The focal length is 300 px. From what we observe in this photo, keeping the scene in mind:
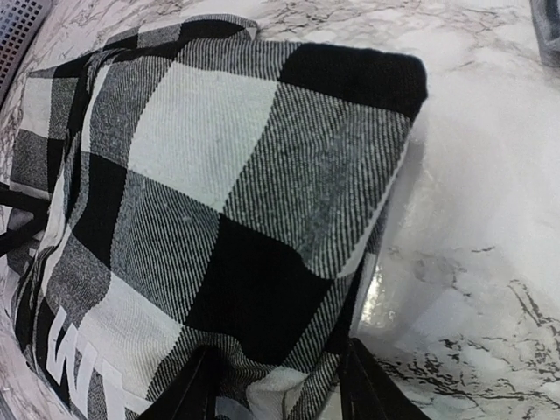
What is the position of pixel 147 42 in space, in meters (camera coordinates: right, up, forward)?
(-0.067, 0.088, 0.135)

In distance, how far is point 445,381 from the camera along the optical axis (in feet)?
0.261

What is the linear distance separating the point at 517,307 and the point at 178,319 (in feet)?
0.360

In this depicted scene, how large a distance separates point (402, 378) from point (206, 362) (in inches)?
2.59

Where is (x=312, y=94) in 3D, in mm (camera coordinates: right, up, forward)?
(9, 27, 68)

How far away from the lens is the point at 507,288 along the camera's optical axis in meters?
0.076

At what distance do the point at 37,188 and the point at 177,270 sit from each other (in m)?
0.159

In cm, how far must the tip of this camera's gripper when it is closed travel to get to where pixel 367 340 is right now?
3.2

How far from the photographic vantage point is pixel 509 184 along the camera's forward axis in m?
0.079

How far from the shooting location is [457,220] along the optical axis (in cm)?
8.6

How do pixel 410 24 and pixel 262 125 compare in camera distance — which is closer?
pixel 262 125

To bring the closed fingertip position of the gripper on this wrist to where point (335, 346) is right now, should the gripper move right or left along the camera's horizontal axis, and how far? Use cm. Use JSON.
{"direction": "right", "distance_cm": 1.9}

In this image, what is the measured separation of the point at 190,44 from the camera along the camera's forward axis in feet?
0.269

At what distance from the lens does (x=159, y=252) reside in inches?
3.33

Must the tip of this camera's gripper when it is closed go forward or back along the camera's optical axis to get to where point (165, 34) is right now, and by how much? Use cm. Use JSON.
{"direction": "forward", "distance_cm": 3.6}

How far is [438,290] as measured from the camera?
8.6cm

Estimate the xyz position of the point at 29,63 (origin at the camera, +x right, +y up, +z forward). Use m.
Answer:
(-0.360, 0.213, 0.309)

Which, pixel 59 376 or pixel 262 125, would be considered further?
pixel 59 376

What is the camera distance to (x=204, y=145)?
0.079m

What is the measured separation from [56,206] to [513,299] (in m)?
0.203

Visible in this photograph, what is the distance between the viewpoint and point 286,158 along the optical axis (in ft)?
0.235

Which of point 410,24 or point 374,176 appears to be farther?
point 410,24

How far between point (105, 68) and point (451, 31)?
14.1 centimetres

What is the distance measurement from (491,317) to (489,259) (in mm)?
19

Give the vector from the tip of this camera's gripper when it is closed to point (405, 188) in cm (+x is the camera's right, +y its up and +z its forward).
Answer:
(4.4, 5.8, 0.1)
